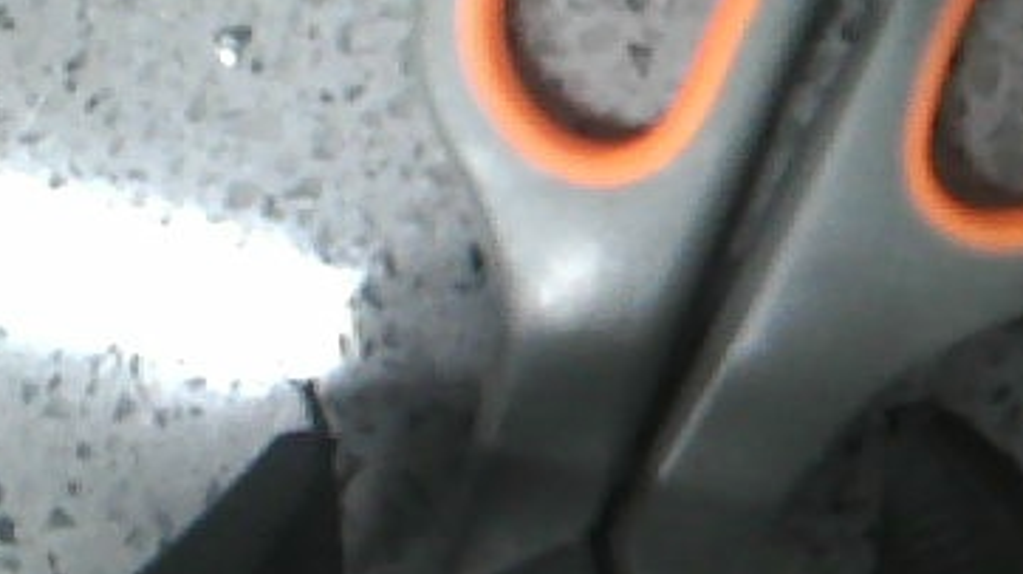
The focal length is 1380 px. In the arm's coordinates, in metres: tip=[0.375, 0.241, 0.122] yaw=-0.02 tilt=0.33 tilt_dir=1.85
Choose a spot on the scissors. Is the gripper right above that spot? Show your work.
Scissors: at (648, 436)
Spot straight below the gripper: (632, 521)
Offset right in the image ~ 0.002 m
Offset up in the image ~ 0.008 m
Image right, in the arm's axes = (cos(yaw), sin(yaw)) = (cos(-0.02), sin(-0.02)) = (1.000, -0.020)
Image up, in the arm's axes = (-sin(yaw), cos(yaw)) = (0.020, 1.000)
Move = offset right * image right + offset up * image up = 0.002 * (1.000, -0.020) + 0.008 * (0.020, 1.000) = (0.002, 0.008) m
New position = tip + move = (0.375, 0.241) + (0.002, 0.008) = (0.377, 0.249) m
Length of the move = sqrt(0.002**2 + 0.008**2) = 0.008 m
Lined up (within 0.02 m)? 0.008 < 0.02, so yes
